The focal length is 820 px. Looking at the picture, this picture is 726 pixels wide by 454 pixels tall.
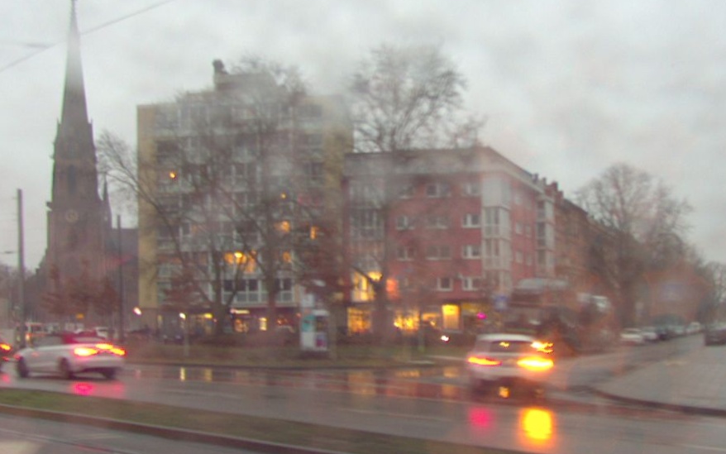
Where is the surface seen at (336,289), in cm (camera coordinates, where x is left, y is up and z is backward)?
(120, -261, -3518)

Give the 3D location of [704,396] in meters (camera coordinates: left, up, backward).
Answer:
(-7.93, -3.85, -19.36)

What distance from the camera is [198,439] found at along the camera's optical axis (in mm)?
10218

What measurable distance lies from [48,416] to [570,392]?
11.3 m

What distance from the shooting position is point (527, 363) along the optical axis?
18879 millimetres

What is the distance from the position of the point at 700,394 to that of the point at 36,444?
52.0ft

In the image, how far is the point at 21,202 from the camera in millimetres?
52551

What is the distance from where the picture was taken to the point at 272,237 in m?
59.1

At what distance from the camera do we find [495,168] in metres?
78.2

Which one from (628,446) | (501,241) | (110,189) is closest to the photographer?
(628,446)

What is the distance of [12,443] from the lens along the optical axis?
10366 mm

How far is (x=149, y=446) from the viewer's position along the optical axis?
32.8 feet

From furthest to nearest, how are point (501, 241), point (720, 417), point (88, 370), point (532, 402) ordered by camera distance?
point (501, 241) > point (88, 370) > point (532, 402) > point (720, 417)

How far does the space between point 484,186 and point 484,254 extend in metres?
6.12

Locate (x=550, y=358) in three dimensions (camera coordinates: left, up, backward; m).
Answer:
(-4.28, -2.95, -19.01)

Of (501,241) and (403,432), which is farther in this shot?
(501,241)

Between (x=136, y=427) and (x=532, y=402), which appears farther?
(x=532, y=402)

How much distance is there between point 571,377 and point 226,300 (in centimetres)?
6150

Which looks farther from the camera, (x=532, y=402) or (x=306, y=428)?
(x=532, y=402)

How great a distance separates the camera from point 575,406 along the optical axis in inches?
717

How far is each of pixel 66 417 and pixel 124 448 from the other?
3.21m

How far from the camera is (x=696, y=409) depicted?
16.1 meters

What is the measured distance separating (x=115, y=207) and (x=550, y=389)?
1870 inches
